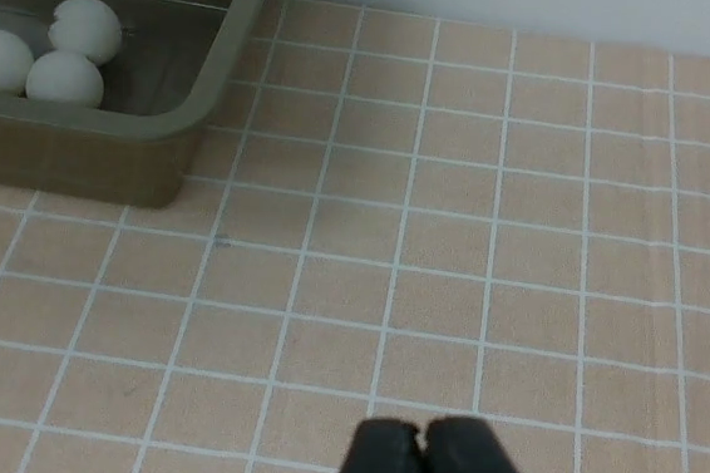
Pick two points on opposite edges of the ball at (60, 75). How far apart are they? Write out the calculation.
Real span: about 3.7 cm
Endpoints: (29, 72), (101, 81)
Span in the image = sqrt((101 - 29)^2 + (81 - 72)^2) = 73 px
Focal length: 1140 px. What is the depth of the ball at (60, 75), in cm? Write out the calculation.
Depth = focal length * real span / span in the image = 1140 * 3.7 / 73 = 57.8 cm
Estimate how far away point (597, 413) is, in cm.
52.4
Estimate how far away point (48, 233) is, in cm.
57.6
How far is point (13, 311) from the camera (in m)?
0.55
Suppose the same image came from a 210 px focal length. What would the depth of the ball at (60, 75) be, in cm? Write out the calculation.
Depth = focal length * real span / span in the image = 210 * 3.7 / 73 = 10.6 cm
